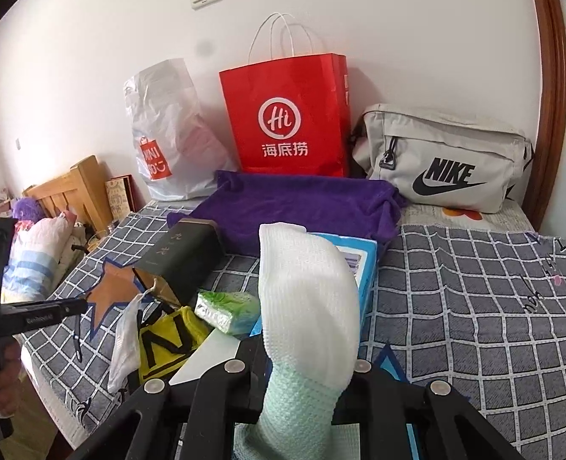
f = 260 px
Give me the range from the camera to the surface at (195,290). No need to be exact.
34 centimetres.

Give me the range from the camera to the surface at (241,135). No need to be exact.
52 centimetres.

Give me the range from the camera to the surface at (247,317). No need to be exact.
24 centimetres.

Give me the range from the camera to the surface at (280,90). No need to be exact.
44 centimetres.

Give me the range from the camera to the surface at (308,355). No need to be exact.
6 centimetres.

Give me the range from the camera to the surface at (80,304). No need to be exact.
24 centimetres.

